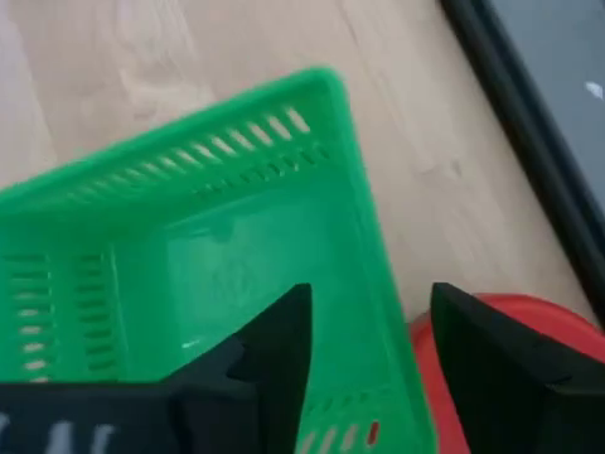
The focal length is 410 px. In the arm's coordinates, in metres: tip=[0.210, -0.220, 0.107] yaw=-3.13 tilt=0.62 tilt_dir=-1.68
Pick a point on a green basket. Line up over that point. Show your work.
Green basket: pixel (132, 252)
Spot straight below the gripper: (339, 312)
Offset right in the image ≈ -0.103 m
Offset up in the image ≈ 0.028 m
Image right, in the arm's axes = (cos(yaw), sin(yaw)) = (cos(-3.13), sin(-3.13)) = (-1.000, -0.012)
Image up, in the arm's axes = (-sin(yaw), cos(yaw)) = (0.012, -1.000)
Move = offset right × image right + offset up × image up = -0.103 × (-1.000, -0.012) + 0.028 × (0.012, -1.000) = (0.103, -0.027) m
Goal = tip + move = (0.210, -0.220) + (0.103, -0.027) = (0.313, -0.247) m
Length of the move = √(0.103² + (-0.027)²) = 0.106 m
Lined up before moving (within 0.02 m)? 0.106 ≥ 0.02, so no
